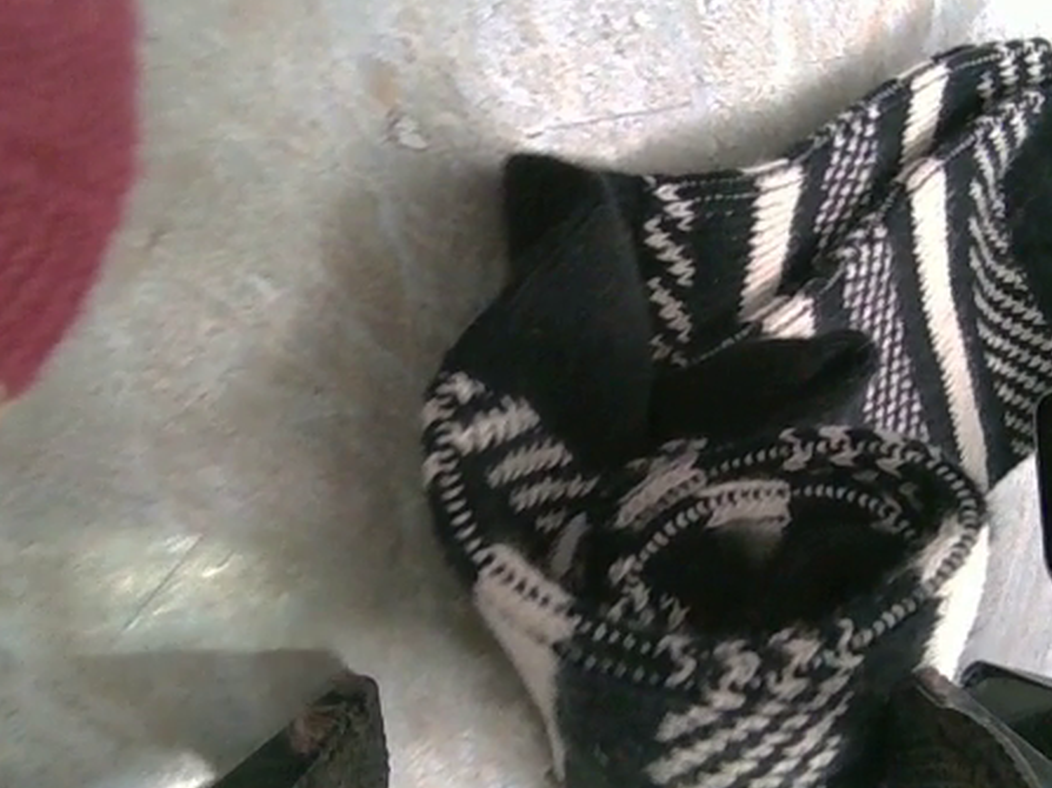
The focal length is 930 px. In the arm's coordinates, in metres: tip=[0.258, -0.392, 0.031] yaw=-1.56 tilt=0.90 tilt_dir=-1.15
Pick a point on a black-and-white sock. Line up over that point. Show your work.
Black-and-white sock: at (730, 417)
Going straight down, the gripper lands at: (492, 664)
Gap right in the picture ~ 0.022 m
Gap up in the picture ~ 0.029 m
Picture right, in the arm's axes = (cos(yaw), sin(yaw)) = (cos(-1.56), sin(-1.56)) = (0.011, -1.000)
Picture up, in the arm's axes = (-sin(yaw), cos(yaw)) = (1.000, 0.011)
Move = gap right * picture right + gap up * picture up = 0.022 * (0.011, -1.000) + 0.029 * (1.000, 0.011) = (0.029, -0.022) m
Goal = tip + move = (0.258, -0.392) + (0.029, -0.022) = (0.287, -0.414) m
Distance to move = sqrt(0.029**2 + (-0.022)**2) = 0.036 m
Already lined up (within 0.02 m)? 0.036 >= 0.02, so no
